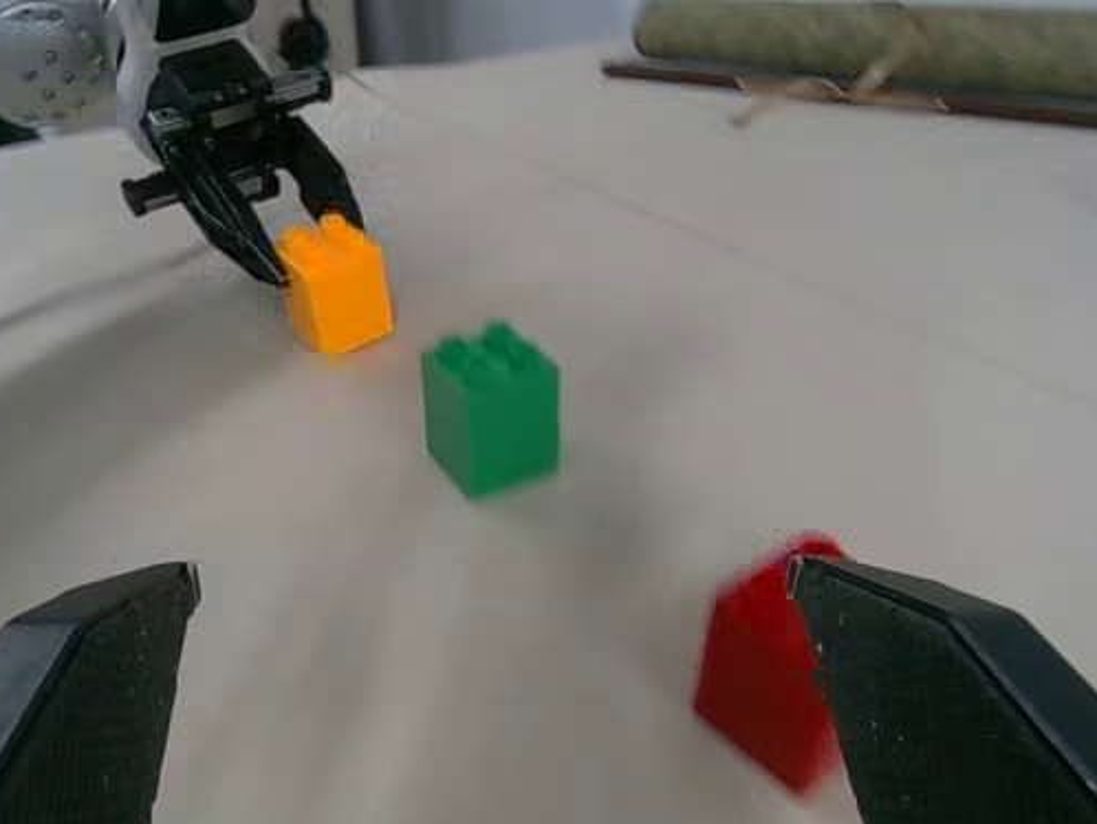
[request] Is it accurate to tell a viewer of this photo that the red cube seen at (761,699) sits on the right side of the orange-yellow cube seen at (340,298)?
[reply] Yes.
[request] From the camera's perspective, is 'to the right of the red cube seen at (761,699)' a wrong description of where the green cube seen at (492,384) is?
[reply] Yes.
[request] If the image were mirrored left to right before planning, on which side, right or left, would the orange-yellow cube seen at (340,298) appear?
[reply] Right.
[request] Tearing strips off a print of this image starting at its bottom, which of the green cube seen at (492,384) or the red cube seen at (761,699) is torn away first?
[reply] The red cube.
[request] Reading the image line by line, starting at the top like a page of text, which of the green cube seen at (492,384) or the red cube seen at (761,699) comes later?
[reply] The red cube.
